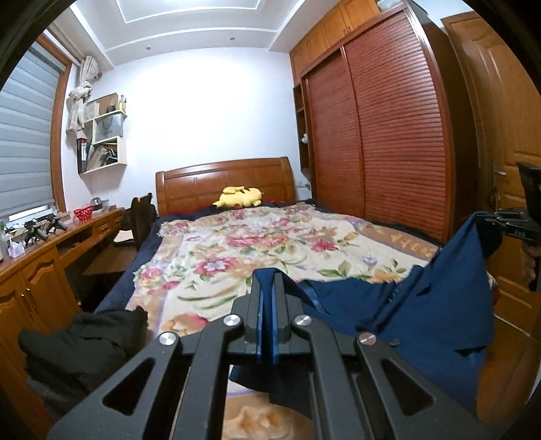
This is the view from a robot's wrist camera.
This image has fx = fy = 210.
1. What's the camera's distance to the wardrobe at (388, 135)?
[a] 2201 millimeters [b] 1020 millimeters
b
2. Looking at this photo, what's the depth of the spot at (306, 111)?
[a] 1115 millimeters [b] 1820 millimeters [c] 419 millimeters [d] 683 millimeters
b
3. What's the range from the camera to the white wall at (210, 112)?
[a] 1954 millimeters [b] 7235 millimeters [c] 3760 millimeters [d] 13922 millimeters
a
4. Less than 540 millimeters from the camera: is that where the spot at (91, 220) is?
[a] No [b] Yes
a
